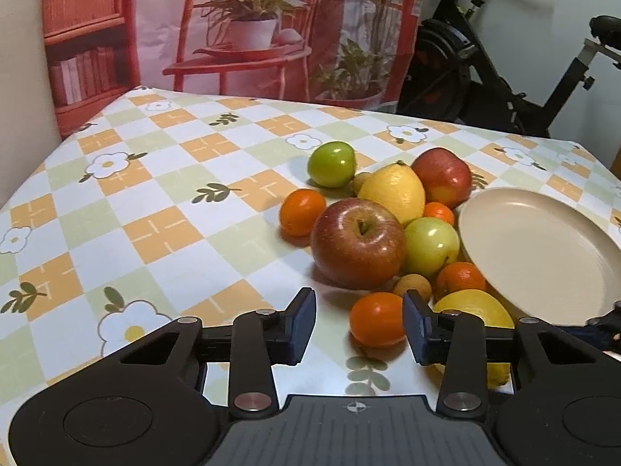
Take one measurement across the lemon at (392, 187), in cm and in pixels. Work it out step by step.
Actual span ~ 4.9 cm
Edges: (372, 174), (424, 207)
Apparent span = sqrt((424 - 372)**2 + (207 - 174)**2) = 62 px
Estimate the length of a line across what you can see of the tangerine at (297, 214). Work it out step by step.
Actual span ~ 4.2 cm
Edges: (286, 234), (313, 190)
Apparent span = sqrt((313 - 286)**2 + (234 - 190)**2) = 52 px
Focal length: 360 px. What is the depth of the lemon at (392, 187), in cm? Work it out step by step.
Distance from the camera = focal length * actual span / apparent span = 360 * 4.9 / 62 = 28.5 cm
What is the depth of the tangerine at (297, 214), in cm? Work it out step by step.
Distance from the camera = focal length * actual span / apparent span = 360 * 4.2 / 52 = 29.1 cm
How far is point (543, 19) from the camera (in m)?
1.200
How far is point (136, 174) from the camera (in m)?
0.318
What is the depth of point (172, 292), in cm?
22.2
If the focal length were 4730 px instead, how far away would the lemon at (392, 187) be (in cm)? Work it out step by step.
Distance from the camera = focal length * actual span / apparent span = 4730 * 4.9 / 62 = 373.8 cm
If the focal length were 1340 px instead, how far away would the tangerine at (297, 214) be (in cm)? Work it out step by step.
Distance from the camera = focal length * actual span / apparent span = 1340 * 4.2 / 52 = 108.2 cm
